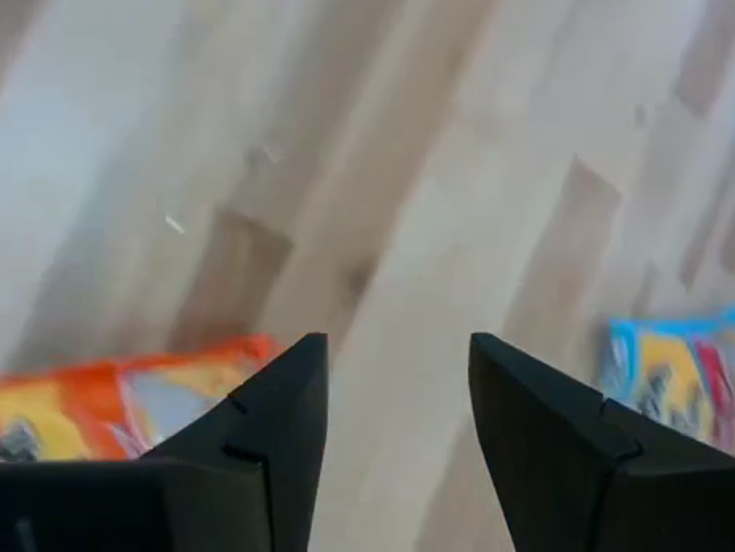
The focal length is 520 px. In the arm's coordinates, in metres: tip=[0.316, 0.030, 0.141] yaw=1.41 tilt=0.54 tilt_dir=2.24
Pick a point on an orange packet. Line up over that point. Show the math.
Orange packet: at (105, 411)
Spot straight below the gripper: (258, 320)
Offset right in the image ~ -0.062 m
Offset up in the image ~ -0.029 m
Image right, in the arm's axes = (cos(yaw), sin(yaw)) = (cos(1.41), sin(1.41)) = (0.160, 0.987)
Image up, in the arm's axes = (-sin(yaw), cos(yaw)) = (-0.987, 0.160)
Move = offset right * image right + offset up * image up = -0.062 * (0.160, 0.987) + (-0.029) * (-0.987, 0.160) = (0.019, -0.066) m
New position = tip + move = (0.316, 0.030) + (0.019, -0.066) = (0.335, -0.036) m
Length of the move = sqrt(0.019**2 + (-0.066)**2) = 0.069 m
Lined up before moving (within 0.02 m)? 0.069 >= 0.02, so no
